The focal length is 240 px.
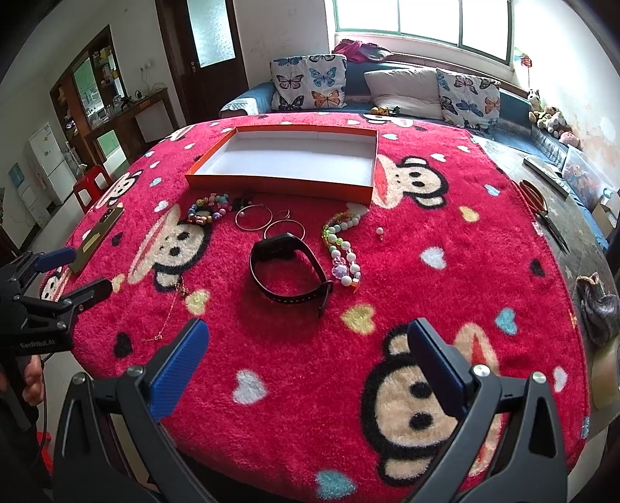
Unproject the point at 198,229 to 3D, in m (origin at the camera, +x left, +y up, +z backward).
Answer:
(0.153, 0.032, -0.296)

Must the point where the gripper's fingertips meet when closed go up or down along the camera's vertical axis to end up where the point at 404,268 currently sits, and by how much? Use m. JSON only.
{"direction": "up", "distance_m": 0.021}

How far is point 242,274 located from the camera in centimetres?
24.1

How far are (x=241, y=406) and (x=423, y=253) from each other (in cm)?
23.3

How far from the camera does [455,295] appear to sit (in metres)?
0.20

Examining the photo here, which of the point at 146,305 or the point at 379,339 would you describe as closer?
the point at 379,339

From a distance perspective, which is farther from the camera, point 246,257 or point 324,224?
point 324,224

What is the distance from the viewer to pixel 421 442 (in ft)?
0.41

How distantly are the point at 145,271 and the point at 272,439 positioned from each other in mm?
250

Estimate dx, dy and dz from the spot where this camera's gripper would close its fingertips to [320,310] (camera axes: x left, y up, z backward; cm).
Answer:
(-0.7, -1.2, -6.9)

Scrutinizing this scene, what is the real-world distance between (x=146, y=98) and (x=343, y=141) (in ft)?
8.28

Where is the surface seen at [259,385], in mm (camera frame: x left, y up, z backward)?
(42, -109, -169)

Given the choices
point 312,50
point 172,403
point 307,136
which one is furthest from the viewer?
point 312,50

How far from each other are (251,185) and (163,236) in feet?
0.49

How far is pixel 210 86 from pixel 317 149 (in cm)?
242.7

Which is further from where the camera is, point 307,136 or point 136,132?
point 136,132

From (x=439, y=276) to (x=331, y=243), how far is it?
0.12 m

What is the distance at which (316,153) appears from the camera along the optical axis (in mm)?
392

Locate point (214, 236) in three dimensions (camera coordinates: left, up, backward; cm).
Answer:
(12.2, 2.1, -28.3)

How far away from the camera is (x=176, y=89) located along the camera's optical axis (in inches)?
71.12

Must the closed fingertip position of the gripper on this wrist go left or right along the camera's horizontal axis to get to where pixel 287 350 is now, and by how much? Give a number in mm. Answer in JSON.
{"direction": "left", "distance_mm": 21}

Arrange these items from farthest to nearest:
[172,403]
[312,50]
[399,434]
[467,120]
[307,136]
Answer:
1. [312,50]
2. [467,120]
3. [307,136]
4. [399,434]
5. [172,403]

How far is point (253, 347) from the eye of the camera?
0.629 feet

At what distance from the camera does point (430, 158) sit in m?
0.36

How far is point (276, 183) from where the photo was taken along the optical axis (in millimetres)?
312

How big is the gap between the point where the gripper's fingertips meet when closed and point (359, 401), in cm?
9.0

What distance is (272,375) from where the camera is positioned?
17.5 cm
